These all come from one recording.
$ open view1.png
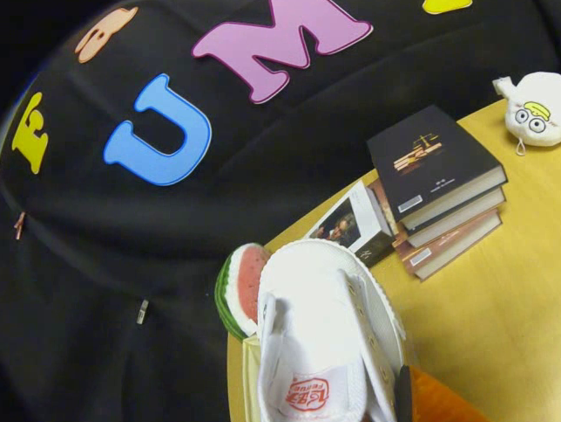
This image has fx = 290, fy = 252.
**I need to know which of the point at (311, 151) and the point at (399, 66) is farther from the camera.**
the point at (311, 151)

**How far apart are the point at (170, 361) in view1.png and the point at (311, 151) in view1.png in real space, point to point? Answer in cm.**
97.7 cm

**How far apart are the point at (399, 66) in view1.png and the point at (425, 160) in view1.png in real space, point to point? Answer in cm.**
41.2 cm

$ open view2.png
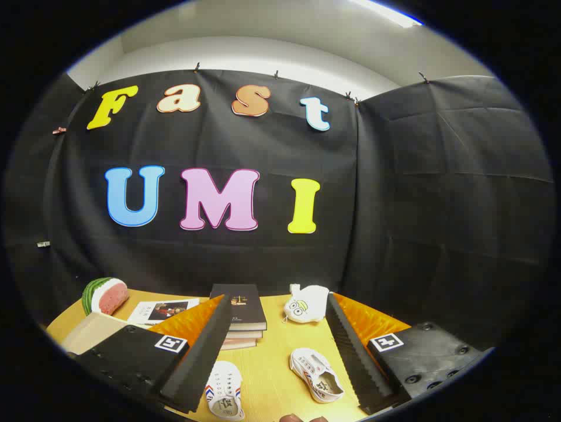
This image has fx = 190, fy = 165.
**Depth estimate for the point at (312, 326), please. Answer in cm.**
54.0 cm

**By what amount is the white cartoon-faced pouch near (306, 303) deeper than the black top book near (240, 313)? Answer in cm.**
12.3 cm

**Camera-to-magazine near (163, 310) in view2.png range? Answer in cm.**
46.4 cm

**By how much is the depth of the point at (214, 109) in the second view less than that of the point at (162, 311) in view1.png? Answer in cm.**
28.5 cm

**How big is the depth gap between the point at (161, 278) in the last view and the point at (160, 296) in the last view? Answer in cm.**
10.4 cm

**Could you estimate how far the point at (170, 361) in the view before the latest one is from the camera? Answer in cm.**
91.5 cm

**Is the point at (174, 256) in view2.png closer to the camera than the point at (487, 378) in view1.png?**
no

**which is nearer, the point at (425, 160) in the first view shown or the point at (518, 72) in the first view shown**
the point at (425, 160) in the first view shown

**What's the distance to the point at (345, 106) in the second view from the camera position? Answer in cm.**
103.3 cm

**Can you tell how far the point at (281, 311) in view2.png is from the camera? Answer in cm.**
65.8 cm

